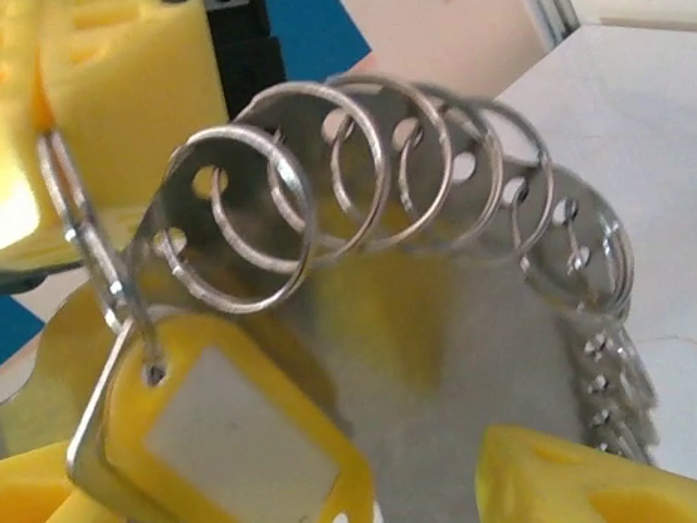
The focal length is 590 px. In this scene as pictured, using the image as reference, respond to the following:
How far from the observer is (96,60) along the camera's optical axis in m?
0.073

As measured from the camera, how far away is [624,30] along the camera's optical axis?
0.690m

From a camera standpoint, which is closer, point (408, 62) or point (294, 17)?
point (294, 17)

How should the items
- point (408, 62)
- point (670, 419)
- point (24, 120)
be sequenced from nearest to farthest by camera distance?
point (24, 120), point (670, 419), point (408, 62)

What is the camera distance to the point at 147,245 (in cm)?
7.3

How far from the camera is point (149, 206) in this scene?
75 mm

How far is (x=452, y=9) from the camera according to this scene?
75.3 cm

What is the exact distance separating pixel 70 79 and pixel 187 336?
3.5 centimetres

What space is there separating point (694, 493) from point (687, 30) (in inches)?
28.16

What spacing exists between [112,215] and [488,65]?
807 millimetres

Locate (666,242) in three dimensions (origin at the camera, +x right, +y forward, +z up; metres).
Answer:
(0.242, 0.457, 0.014)

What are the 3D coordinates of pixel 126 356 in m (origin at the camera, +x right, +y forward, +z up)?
(-0.027, 0.069, -0.011)

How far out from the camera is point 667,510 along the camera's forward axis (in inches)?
2.81

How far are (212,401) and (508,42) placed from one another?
0.827 m

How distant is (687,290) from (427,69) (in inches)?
18.33

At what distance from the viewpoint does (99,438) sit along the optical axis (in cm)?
6.7

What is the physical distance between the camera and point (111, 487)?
0.227 ft

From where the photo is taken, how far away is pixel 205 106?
87 mm

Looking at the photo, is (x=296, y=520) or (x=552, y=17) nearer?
(x=296, y=520)

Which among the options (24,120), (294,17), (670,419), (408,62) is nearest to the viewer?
(24,120)

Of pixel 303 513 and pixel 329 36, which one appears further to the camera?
pixel 329 36

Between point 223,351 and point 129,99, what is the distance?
3.5cm

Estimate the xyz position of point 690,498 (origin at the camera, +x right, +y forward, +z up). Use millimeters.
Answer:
(40, 71, -27)
